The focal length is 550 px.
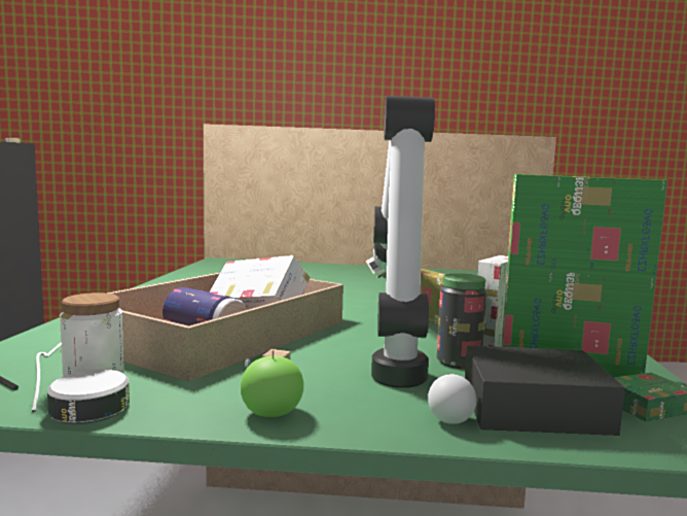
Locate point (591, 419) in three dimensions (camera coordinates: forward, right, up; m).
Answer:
(0.619, 0.286, -0.186)

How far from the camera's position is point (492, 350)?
28.87 inches

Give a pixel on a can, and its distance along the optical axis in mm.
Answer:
(87, 397), 630 mm

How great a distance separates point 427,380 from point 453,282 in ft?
0.49

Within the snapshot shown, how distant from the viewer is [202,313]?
910mm

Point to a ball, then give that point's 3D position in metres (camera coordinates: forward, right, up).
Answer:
(452, 399), at (0.620, 0.123, -0.160)

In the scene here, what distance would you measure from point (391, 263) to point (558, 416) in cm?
29.0

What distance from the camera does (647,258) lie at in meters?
0.74

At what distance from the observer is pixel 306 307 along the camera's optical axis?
97.5 cm

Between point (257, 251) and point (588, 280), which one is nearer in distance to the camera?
point (588, 280)

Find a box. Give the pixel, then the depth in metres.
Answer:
(261,280), 0.998 metres

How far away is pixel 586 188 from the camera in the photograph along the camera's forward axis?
29.26 inches

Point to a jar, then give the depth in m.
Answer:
(460, 317), 0.815 m

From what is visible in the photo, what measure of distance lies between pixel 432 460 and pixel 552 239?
36.7 cm

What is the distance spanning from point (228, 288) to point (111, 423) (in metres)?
0.42

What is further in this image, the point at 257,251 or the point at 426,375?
the point at 257,251

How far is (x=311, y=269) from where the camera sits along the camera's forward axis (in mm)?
1654

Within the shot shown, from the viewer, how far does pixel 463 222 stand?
1701 mm

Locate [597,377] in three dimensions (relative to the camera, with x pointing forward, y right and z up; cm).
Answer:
(64.0, 30.2, -14.2)

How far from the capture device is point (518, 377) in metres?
0.64

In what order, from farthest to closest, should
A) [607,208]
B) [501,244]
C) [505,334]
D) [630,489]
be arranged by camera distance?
1. [501,244]
2. [505,334]
3. [607,208]
4. [630,489]
